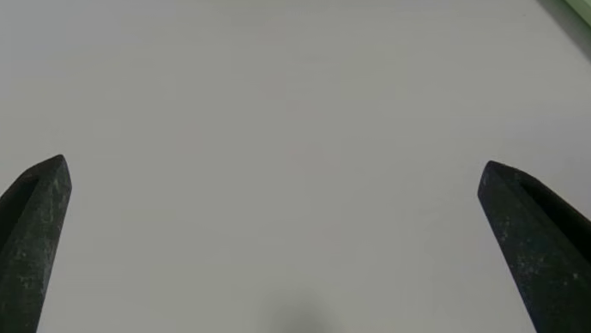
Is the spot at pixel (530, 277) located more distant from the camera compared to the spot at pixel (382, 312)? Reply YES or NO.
NO
